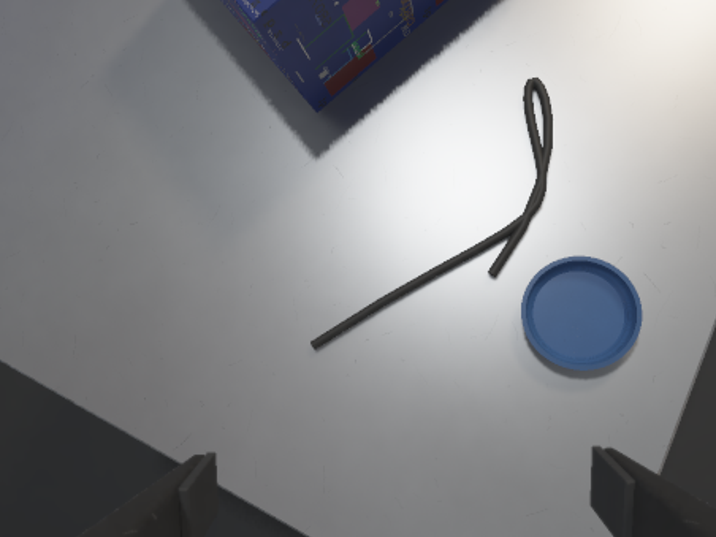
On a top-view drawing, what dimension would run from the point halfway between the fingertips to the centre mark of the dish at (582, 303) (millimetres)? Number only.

95

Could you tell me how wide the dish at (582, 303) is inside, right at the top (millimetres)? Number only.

62

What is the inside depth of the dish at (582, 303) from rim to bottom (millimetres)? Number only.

9

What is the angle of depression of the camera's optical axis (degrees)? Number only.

70

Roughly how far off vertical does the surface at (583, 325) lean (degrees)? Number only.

90

